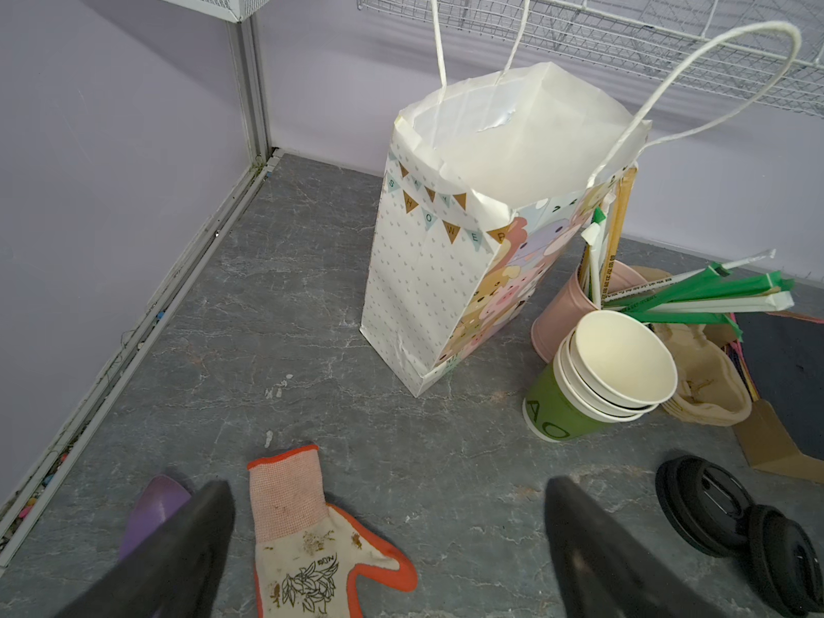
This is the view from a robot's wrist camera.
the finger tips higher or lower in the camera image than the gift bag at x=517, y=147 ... lower
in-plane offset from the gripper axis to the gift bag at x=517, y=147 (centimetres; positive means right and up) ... 15.7, 5.9
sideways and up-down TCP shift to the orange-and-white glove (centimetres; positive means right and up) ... -5.7, -22.8
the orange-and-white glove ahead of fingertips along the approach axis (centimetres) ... 11.9
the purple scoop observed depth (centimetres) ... 31.5
